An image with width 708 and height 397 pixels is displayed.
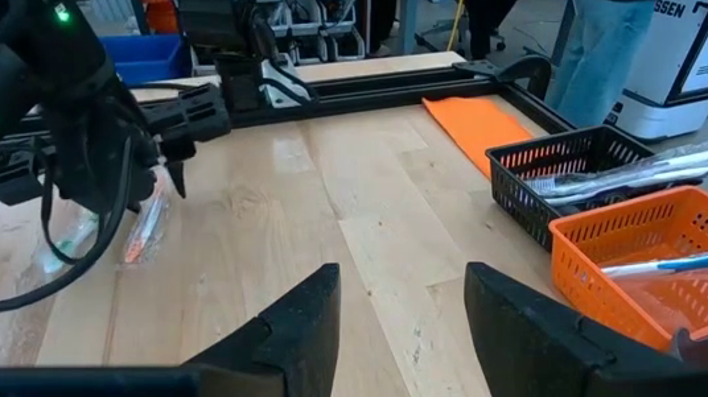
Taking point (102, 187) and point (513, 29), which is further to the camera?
point (513, 29)

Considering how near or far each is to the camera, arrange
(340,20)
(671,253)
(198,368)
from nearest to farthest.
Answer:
1. (198,368)
2. (671,253)
3. (340,20)

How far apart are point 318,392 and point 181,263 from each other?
1.036ft

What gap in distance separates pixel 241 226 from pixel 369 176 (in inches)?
5.78

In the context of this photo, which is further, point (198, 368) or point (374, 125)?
point (374, 125)

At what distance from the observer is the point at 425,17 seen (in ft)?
11.62

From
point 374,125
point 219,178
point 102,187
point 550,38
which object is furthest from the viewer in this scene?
point 550,38

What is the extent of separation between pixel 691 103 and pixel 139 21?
9.388 feet

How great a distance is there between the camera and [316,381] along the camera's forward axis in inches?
2.93

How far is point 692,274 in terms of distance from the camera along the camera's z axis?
304mm

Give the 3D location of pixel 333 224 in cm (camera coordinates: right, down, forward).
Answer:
(-1.9, 2.5, 40.0)

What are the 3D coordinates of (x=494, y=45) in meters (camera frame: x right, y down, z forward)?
(1.057, -1.150, 3.195)

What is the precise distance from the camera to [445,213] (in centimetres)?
41.4

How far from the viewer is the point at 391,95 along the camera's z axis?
1.923 feet

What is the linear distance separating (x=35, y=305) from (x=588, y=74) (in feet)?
6.19

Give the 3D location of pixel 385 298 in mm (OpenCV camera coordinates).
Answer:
(24, 78, 331)

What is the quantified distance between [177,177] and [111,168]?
10.0 centimetres

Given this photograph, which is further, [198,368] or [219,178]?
[219,178]

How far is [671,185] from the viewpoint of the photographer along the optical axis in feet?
1.19

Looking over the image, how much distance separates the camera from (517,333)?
7.6 cm

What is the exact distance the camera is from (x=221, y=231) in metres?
0.39

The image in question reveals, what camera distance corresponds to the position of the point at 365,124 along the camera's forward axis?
0.56 metres

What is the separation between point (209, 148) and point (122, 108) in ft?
0.66
